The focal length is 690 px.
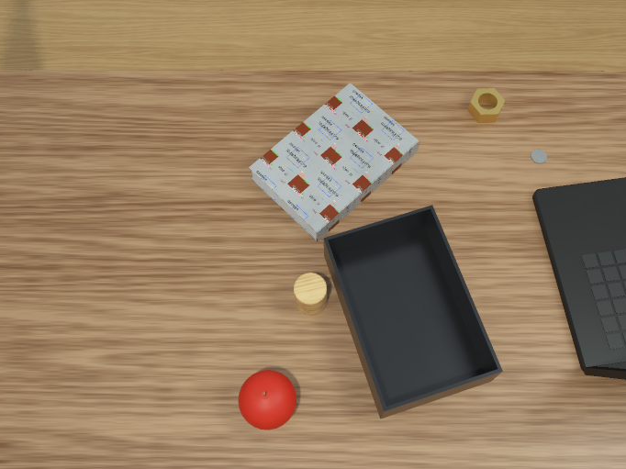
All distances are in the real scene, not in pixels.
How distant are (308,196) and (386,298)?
149 millimetres

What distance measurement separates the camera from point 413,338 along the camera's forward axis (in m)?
0.769

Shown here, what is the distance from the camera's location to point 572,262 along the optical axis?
789 millimetres

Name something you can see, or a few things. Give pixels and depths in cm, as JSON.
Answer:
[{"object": "cylinder", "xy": [310, 294], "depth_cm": 74.5}, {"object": "book", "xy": [333, 161], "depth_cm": 82.6}, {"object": "nut", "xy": [489, 98], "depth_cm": 87.8}, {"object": "bin", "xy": [409, 311], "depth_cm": 78.1}]

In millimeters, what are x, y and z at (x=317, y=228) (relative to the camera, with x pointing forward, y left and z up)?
(793, -5, 6)

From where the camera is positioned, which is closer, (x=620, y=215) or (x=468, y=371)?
(x=468, y=371)

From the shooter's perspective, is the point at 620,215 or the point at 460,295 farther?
the point at 620,215

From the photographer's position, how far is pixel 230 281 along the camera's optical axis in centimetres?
80.4

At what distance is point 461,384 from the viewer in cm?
69.5

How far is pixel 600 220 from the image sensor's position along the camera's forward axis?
2.648 ft

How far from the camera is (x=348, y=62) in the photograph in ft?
5.921

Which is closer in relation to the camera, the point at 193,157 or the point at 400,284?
the point at 400,284

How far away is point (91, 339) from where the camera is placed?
78.2 cm

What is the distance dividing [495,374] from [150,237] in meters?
0.424

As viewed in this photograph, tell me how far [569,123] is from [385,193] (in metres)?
0.258

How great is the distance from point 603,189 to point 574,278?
0.124 m

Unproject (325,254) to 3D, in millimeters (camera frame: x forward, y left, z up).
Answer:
(793, -14, -23)

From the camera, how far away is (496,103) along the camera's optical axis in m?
0.870
